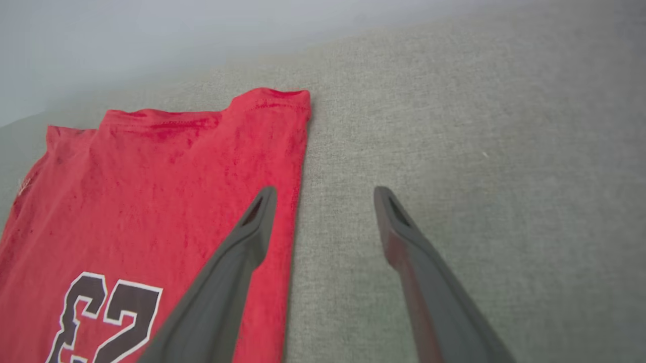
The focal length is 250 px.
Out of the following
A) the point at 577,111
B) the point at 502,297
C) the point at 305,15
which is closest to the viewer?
the point at 502,297

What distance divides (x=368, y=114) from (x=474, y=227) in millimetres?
102

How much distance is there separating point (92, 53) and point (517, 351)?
2.110 ft

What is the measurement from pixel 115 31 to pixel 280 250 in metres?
0.453

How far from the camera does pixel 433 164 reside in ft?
0.520

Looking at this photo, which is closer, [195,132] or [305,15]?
[195,132]

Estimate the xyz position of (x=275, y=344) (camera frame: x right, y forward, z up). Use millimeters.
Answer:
(-27, 140, -96)

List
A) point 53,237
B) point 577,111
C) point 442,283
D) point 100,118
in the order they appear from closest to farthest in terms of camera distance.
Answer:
point 442,283 < point 577,111 < point 53,237 < point 100,118

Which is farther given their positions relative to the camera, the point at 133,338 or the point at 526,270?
the point at 133,338

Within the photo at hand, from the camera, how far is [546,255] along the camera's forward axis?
129 mm

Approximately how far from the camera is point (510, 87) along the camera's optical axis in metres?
0.169

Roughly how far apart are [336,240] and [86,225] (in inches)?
8.52

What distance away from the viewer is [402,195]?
155mm

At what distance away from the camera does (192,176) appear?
19.5cm

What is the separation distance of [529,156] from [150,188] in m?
0.275

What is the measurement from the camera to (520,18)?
197 mm

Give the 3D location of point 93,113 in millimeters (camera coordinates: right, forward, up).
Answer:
(-260, 271, 74)

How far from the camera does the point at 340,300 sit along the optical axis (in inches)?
5.56

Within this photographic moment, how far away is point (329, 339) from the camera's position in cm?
13.6

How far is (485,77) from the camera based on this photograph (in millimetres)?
177

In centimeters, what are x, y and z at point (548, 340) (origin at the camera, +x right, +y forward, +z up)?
(11.5, 11.7, -8.2)

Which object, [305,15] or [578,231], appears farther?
[305,15]

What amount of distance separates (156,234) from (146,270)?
0.087 ft
